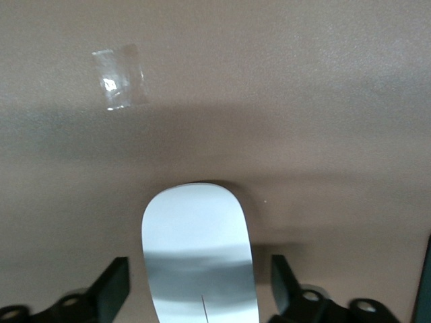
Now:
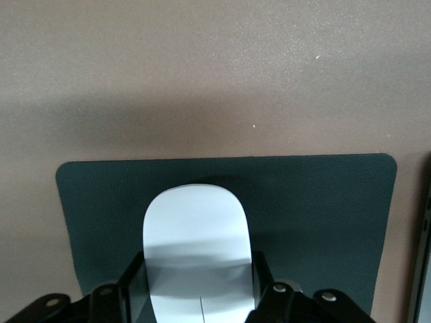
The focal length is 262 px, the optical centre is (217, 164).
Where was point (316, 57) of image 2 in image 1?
out of view
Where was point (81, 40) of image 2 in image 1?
out of view
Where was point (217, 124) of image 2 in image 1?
out of view
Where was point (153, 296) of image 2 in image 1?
moved
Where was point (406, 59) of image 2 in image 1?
out of view
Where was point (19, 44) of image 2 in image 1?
out of view
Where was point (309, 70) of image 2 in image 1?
out of view
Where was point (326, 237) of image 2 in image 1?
out of view
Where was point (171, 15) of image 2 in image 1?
out of view
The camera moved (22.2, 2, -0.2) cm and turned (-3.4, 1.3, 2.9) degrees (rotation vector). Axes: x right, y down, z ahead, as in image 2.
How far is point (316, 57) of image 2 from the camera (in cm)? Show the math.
Same point in image 1: out of view, so can't triangulate
Estimated depth ≈ 14.4 cm
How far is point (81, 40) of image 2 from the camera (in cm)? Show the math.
Same point in image 1: out of view, so can't triangulate
Estimated depth ≈ 14.1 cm
